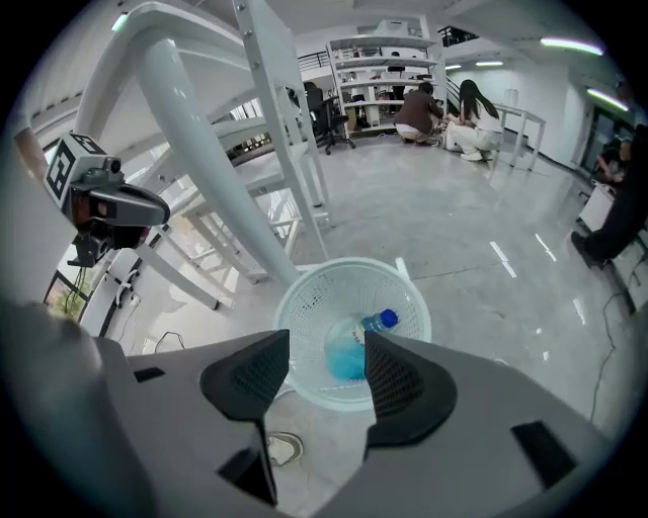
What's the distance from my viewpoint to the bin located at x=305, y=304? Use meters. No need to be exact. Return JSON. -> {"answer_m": 0.35}
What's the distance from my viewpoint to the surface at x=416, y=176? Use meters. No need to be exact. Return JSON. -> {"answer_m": 1.05}
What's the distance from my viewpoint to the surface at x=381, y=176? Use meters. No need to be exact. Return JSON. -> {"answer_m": 1.15}
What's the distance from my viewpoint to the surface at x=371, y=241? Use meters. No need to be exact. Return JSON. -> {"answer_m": 0.70}
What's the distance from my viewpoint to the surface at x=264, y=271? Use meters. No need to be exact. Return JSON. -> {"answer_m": 0.65}
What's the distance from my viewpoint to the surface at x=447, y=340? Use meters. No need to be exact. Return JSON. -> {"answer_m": 0.37}
